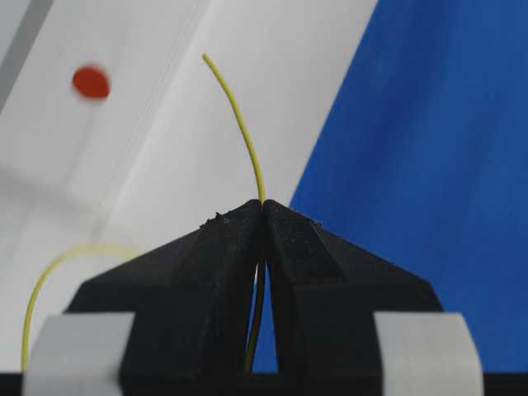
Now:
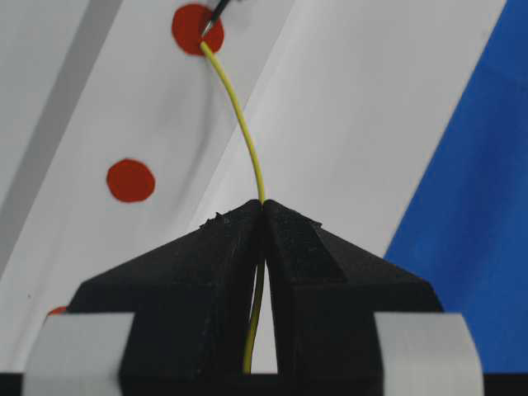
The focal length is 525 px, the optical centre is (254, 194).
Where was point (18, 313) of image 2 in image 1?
[47, 76]
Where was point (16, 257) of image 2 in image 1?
[47, 26]
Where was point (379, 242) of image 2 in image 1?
[345, 54]
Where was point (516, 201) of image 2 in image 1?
[453, 38]
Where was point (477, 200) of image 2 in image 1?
[421, 34]
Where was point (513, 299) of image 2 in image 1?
[456, 123]
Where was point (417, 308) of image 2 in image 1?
on the gripper
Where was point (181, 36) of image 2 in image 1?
out of view
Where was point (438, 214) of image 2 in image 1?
[391, 43]
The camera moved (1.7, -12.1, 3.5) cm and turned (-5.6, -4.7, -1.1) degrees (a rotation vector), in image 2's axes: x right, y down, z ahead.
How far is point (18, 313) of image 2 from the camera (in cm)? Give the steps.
Same point in image 1: (47, 76)
Lens distortion: small
With the camera's turn undone = (47, 76) rotated by (5.6, 4.7, 1.1) degrees = (93, 21)
Parallax in y = 21 - 313 = -292 px
Pixels from centre = 21 - 194 = -173 px
Depth = (focal length × move down - pixels from centre × move ahead) / parallax = (525 × (-12.1) - (-173) × 3.5) / (-292) = (-6352.5 - (-605.5)) / (-292) = -5747 / (-292) = 19.7 cm
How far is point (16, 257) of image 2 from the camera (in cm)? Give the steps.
Same point in image 1: (47, 26)
Lens distortion: small
With the camera's turn undone = (47, 26) rotated by (5.6, 4.7, 1.1) degrees = (92, -30)
Parallax in y = -30 - 257 = -287 px
Pixels from centre = -30 - 194 = -224 px
Depth = (focal length × move down - pixels from centre × move ahead) / parallax = (525 × (-12.1) - (-224) × 3.5) / (-287) = (-6352.5 - (-784)) / (-287) = -5568.5 / (-287) = 19.4 cm
